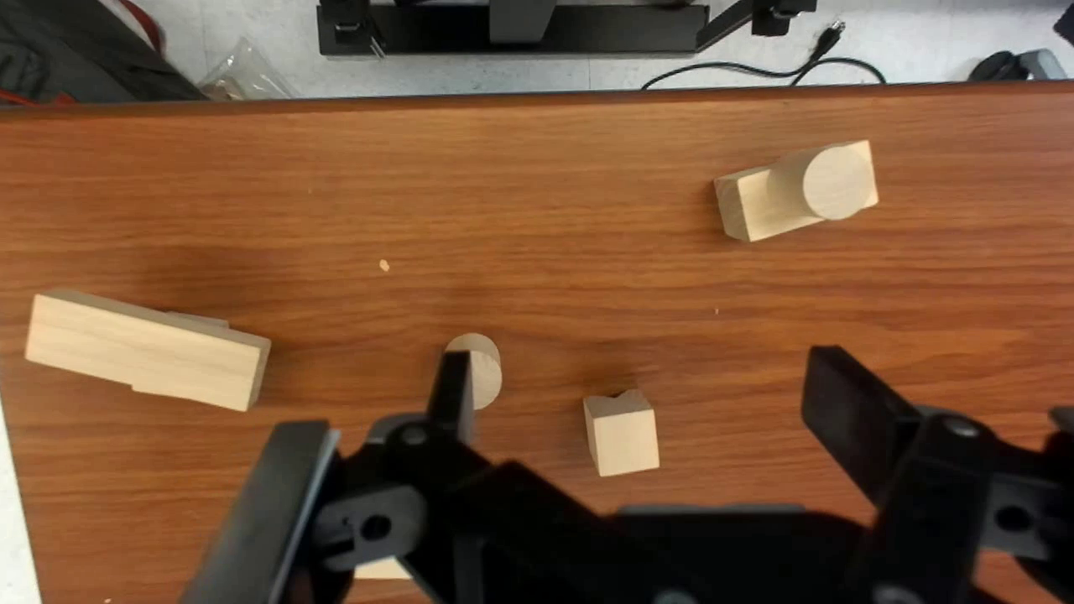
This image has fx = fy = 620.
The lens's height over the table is 12.0 inches.
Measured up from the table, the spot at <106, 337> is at 1.6 inches.
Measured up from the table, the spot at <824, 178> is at 2.5 inches.
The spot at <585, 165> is 0.0 inches above the table.
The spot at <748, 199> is 1.2 inches above the table.
